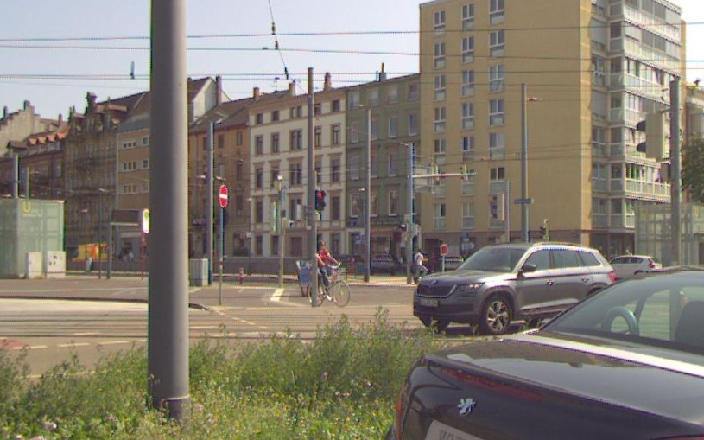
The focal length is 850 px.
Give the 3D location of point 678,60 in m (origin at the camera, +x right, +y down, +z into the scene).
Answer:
(30.56, -14.31, 80.06)

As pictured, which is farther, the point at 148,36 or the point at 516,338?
the point at 148,36

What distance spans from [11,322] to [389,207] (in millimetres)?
62399

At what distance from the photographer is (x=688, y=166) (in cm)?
6346

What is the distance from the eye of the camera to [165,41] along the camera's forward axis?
602cm

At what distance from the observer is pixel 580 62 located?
65.9 meters

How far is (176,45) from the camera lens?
6.05 meters

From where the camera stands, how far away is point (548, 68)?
6676 cm

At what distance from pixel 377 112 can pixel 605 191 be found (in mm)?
22261

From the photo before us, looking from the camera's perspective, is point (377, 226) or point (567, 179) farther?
point (377, 226)

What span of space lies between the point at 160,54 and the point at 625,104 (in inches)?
2648

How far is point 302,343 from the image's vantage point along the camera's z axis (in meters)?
7.31

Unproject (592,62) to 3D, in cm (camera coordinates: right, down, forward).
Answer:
(1901, -1195, 6759)

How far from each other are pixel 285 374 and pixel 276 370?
0.40 metres

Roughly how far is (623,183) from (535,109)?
9.06 metres

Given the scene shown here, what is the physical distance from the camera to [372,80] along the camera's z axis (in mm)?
79622

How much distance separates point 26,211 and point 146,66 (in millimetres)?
43786

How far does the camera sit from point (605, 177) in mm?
68318

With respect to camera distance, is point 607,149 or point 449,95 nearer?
point 607,149

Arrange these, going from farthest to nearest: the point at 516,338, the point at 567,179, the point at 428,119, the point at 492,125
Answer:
the point at 428,119 → the point at 492,125 → the point at 567,179 → the point at 516,338

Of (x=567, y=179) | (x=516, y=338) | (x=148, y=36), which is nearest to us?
(x=516, y=338)

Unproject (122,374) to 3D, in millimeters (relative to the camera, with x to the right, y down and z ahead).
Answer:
(-2019, 1307, 7451)

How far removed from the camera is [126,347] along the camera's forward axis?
25.7 feet
